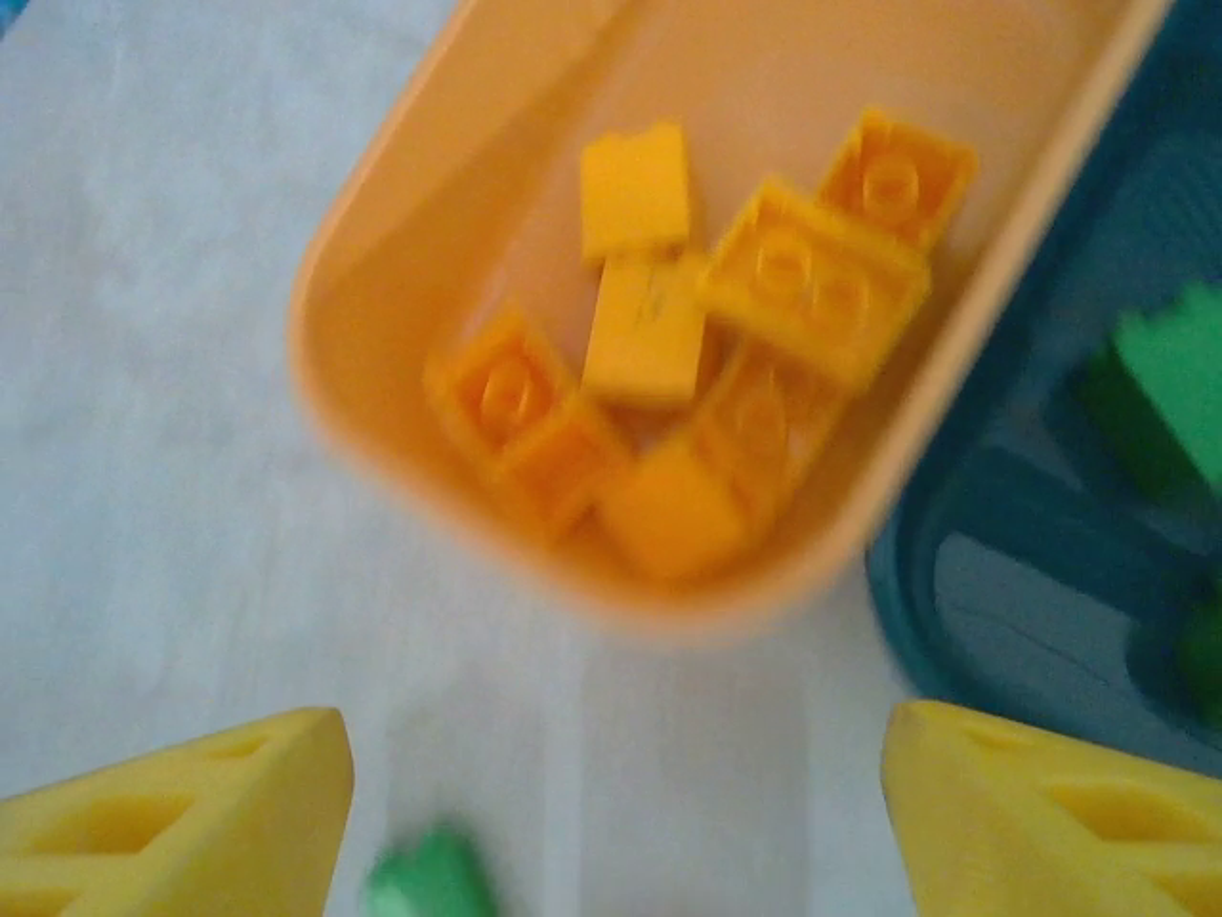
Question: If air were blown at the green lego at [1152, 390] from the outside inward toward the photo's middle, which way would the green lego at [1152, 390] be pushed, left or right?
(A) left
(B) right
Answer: A

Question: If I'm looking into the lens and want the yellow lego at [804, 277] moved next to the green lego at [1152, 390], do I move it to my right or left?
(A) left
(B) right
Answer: A

